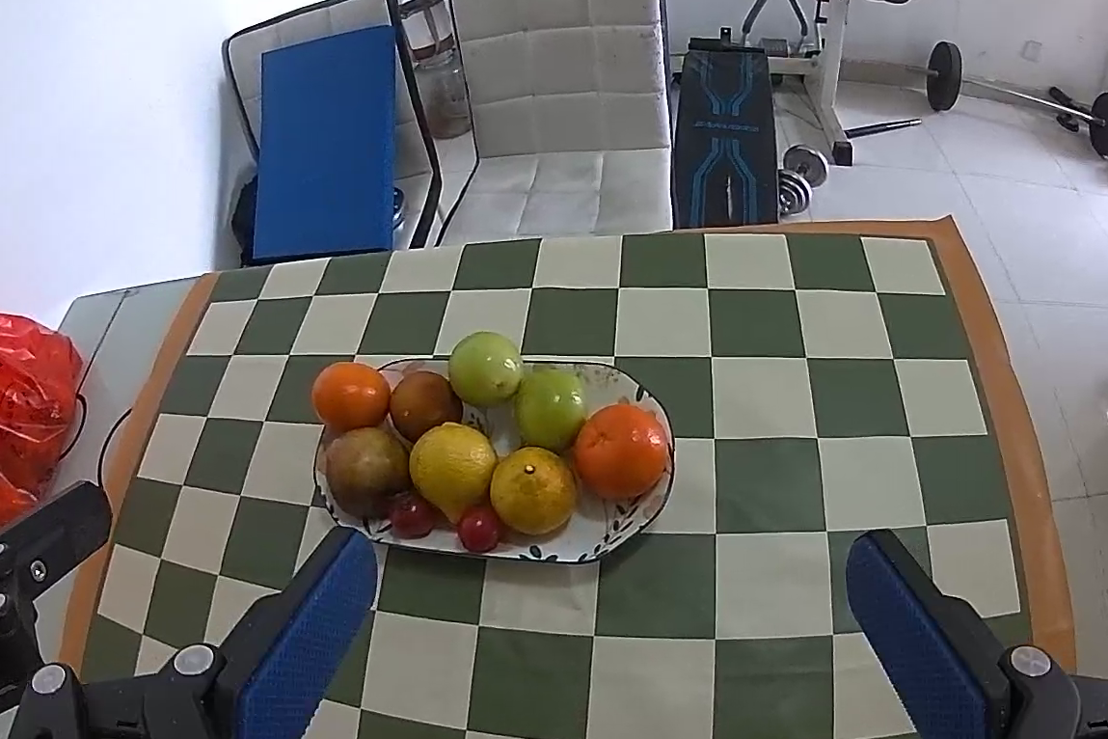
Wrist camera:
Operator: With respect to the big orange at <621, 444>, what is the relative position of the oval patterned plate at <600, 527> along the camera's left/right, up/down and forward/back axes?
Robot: 1.4 cm left, 5.9 cm down and 1.5 cm forward
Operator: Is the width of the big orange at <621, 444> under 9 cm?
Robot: yes
